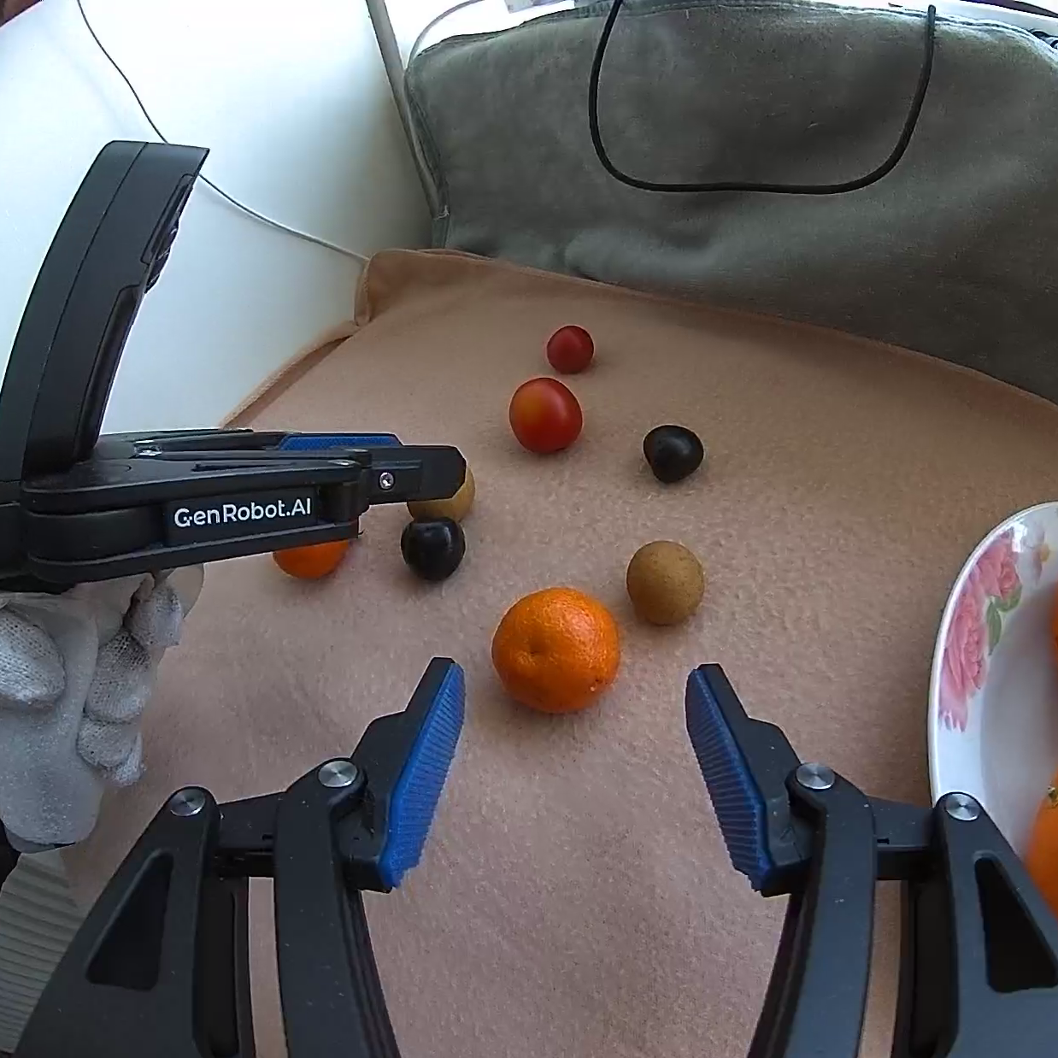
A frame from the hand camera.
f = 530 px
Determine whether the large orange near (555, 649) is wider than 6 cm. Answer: Nope.
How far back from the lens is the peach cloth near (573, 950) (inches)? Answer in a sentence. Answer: The distance between the lens and the peach cloth near (573, 950) is 4.2 in.
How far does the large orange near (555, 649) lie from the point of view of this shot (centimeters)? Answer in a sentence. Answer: In this image, the depth of the large orange near (555, 649) is roughly 14.0 cm.
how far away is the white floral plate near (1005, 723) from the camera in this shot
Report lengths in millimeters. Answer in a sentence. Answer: Measured from the camera, the white floral plate near (1005, 723) is 110 mm away.
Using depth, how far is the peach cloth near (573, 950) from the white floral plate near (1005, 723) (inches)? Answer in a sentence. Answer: The distance from the peach cloth near (573, 950) to the white floral plate near (1005, 723) is 5.5 in.
